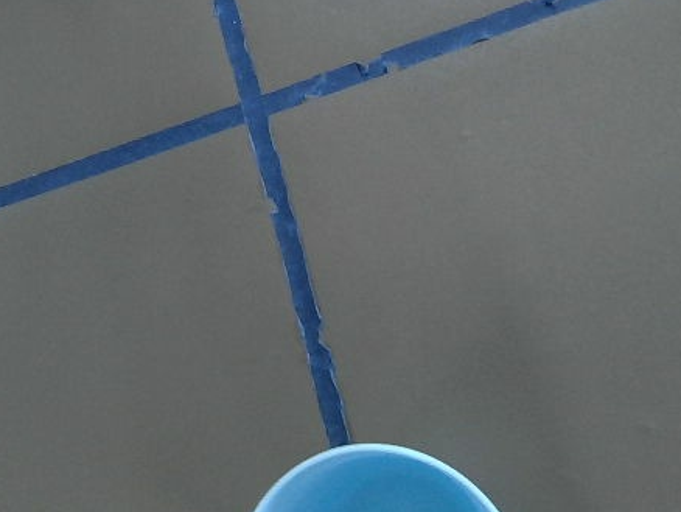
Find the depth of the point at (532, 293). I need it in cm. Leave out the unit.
27.5
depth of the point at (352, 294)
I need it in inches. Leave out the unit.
11.3
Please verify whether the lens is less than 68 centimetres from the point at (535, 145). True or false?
True
